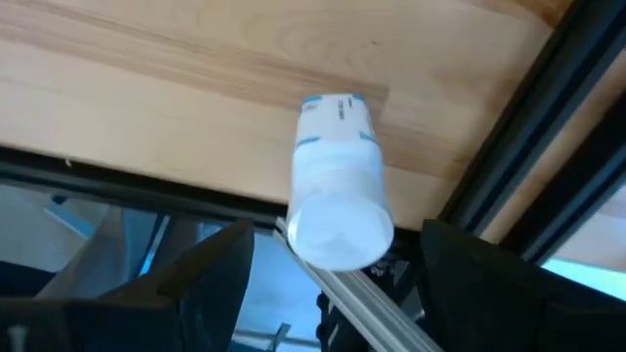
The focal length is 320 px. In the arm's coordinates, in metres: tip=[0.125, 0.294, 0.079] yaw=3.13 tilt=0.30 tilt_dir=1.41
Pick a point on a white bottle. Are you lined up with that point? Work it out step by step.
White bottle: at (339, 224)
Spot straight below the gripper: (342, 222)
Error right in the picture ≈ -0.001 m
Error up in the picture ≈ -0.001 m
Picture right, in the arm's axes = (cos(yaw), sin(yaw)) = (cos(3.13), sin(3.13)) = (-1.000, 0.012)
Picture up, in the arm's axes = (-sin(yaw), cos(yaw)) = (-0.012, -1.000)
Move = error right · picture right + error up · picture up = -0.001 · (-1.000, 0.012) + (-0.001) · (-0.012, -1.000) = (0.001, 0.001) m
New position = tip + move = (0.125, 0.294) + (0.001, 0.001) = (0.126, 0.295) m
Length of the move = √(0.001² + 0.001²) = 0.001 m
Lined up (within 0.02 m)? 0.001 < 0.02, so yes
